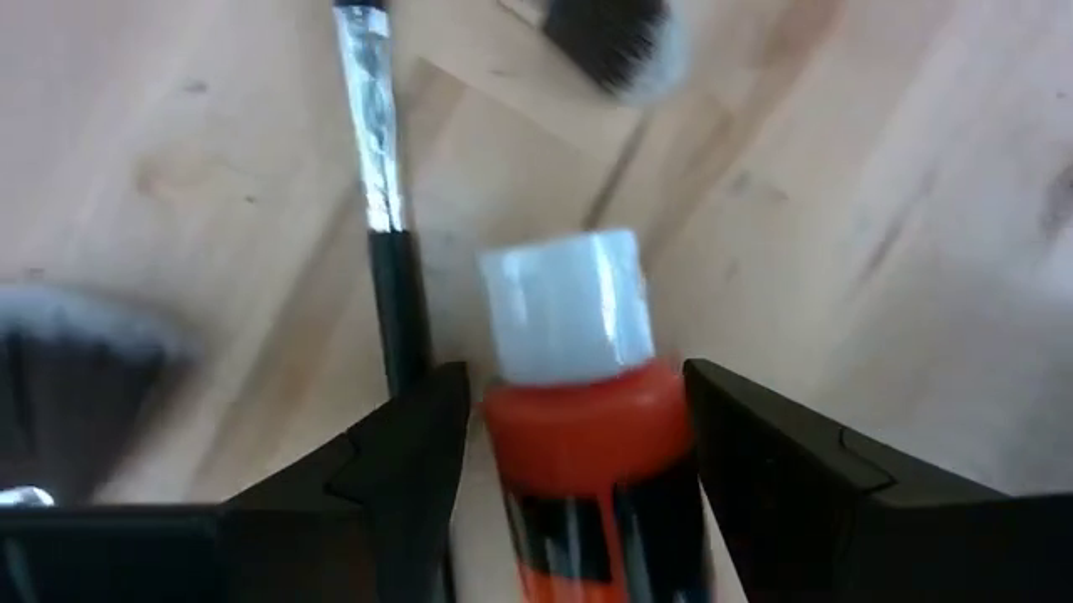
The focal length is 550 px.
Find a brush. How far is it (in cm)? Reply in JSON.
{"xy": [94, 354], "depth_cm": 9.4}
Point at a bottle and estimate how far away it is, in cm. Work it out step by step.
Pixel: (587, 417)
Opposite edges: (493, 445), (686, 409)
Size in the image = √((686 - 493)² + (445 - 409)²) = 196 px
Physical size ≈ 3.1 cm
Distance = focal length × physical size / size in the image = 550 × 3.1 / 196 = 8.7 cm
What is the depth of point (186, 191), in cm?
10.6
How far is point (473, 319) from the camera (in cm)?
10.9
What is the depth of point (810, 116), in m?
0.108
